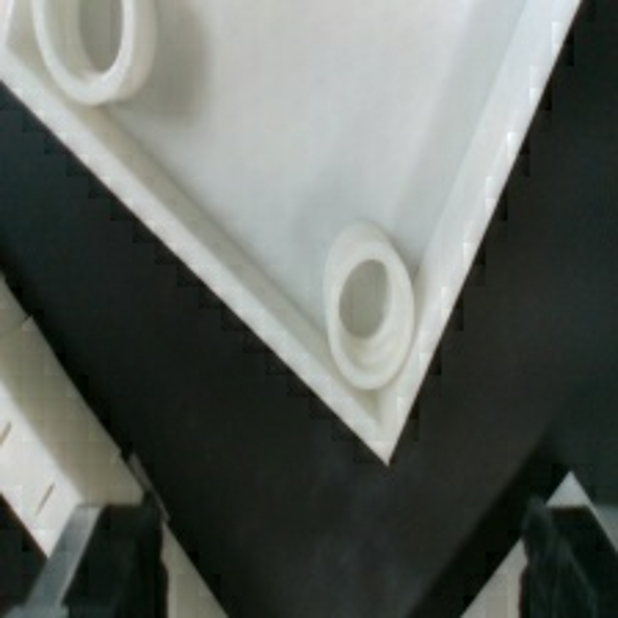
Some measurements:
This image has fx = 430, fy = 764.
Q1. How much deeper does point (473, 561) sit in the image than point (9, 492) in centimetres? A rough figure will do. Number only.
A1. 5

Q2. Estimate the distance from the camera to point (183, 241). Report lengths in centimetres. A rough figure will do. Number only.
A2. 15

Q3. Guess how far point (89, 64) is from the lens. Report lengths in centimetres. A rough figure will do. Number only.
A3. 16

